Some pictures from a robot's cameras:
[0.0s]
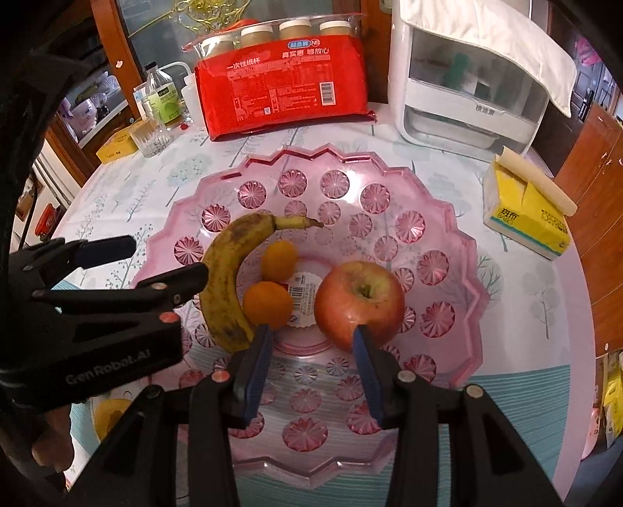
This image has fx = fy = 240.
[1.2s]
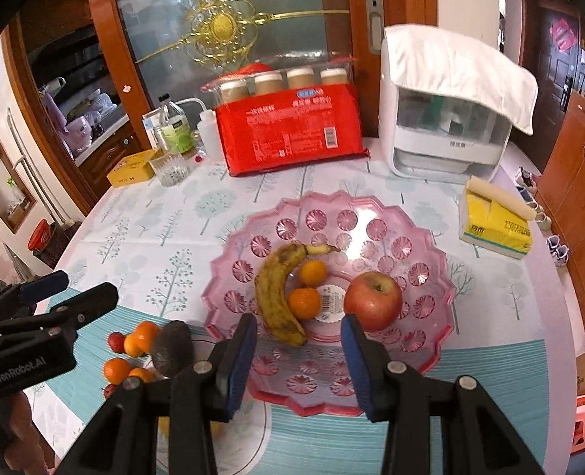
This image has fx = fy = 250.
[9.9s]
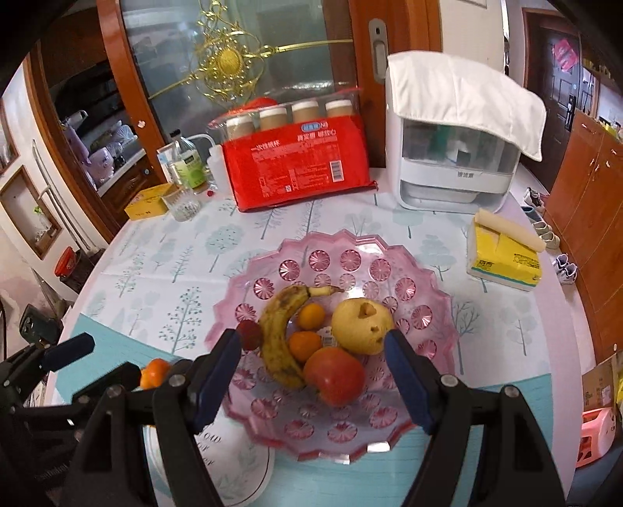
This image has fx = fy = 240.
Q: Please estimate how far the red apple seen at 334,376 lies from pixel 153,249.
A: 20 inches.
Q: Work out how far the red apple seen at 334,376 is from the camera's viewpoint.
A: 8 inches.
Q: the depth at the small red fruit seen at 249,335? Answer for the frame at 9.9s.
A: 10 inches.
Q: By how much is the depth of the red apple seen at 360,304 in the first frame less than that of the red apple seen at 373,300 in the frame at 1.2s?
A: 4 inches.
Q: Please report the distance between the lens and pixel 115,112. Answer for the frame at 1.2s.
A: 48 inches.
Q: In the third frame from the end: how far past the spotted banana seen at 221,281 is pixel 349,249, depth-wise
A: 2 inches.
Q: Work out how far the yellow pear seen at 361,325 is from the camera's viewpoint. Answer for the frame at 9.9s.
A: 9 inches.
